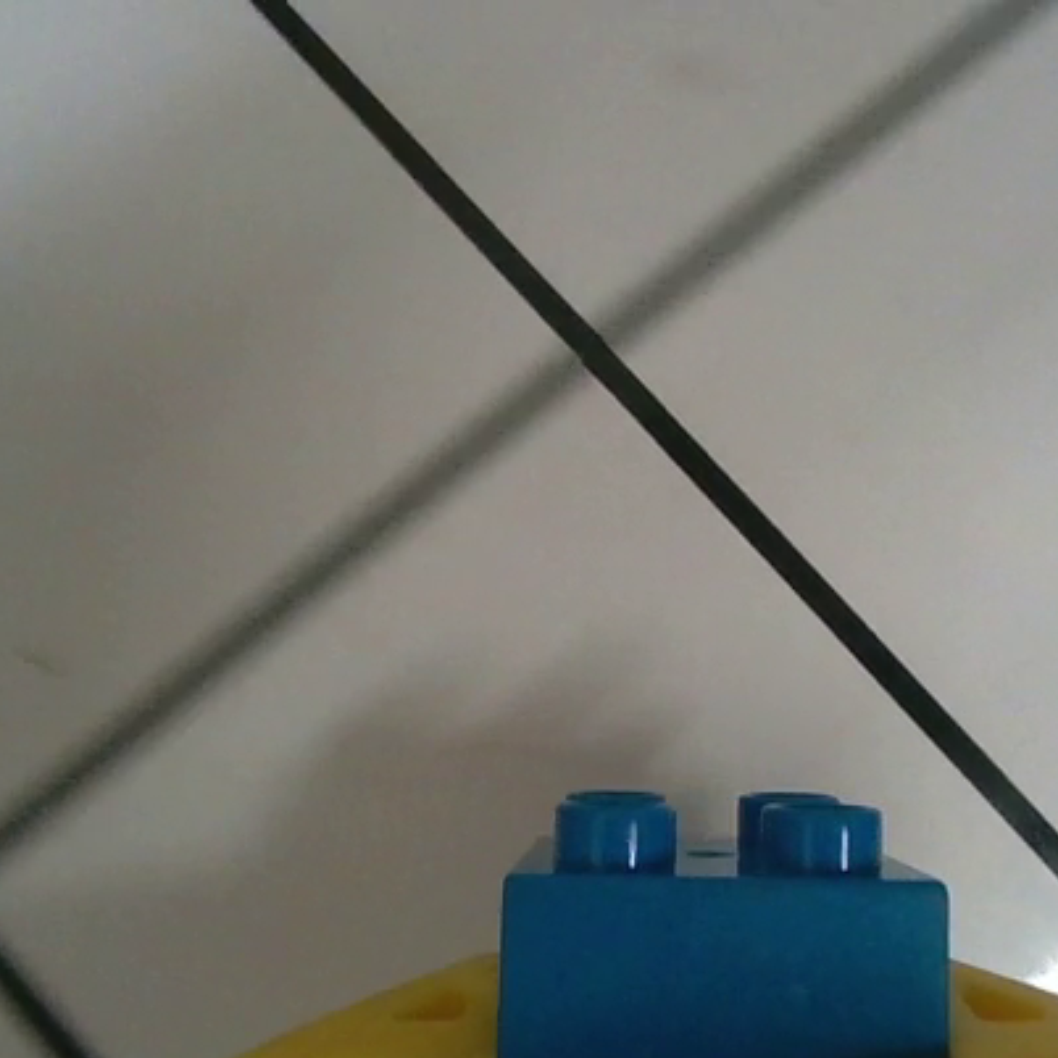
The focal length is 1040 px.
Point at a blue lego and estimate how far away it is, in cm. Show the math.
Position in the image: (722, 1025)
Endpoints: (501, 1026), (946, 1033)
Span in the image = sqrt((946 - 501)**2 + (1033 - 1026)**2) = 445 px
Real span ~ 2.9 cm
Depth = focal length * real span / span in the image = 1040 * 2.9 / 445 = 6.8 cm
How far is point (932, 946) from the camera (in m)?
0.07
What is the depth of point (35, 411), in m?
0.13
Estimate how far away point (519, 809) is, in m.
0.12
